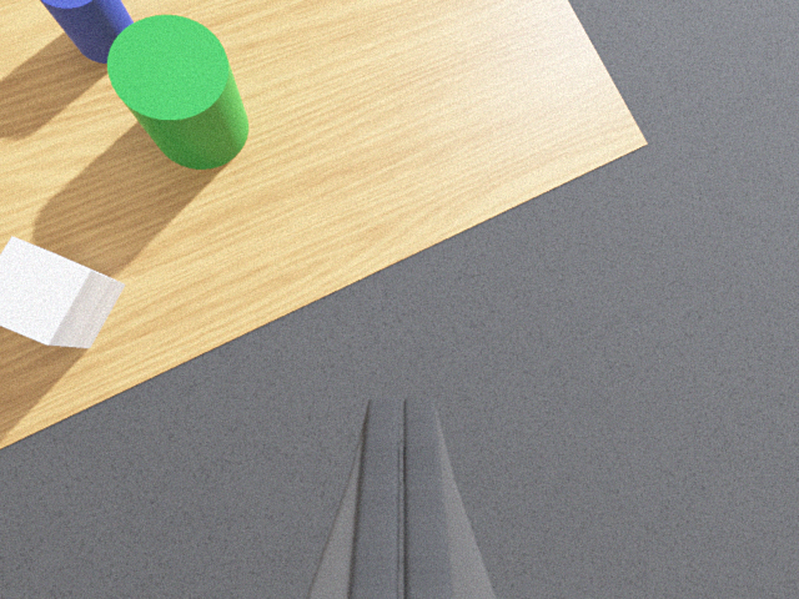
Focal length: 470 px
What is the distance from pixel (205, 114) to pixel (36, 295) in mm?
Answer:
108 millimetres
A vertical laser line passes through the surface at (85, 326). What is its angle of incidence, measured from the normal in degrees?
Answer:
90°
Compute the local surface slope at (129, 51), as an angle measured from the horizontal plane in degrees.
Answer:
0°
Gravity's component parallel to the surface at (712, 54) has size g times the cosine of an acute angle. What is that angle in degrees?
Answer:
90°
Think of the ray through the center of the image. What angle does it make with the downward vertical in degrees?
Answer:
12°
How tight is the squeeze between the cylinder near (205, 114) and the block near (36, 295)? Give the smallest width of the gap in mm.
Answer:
71 millimetres
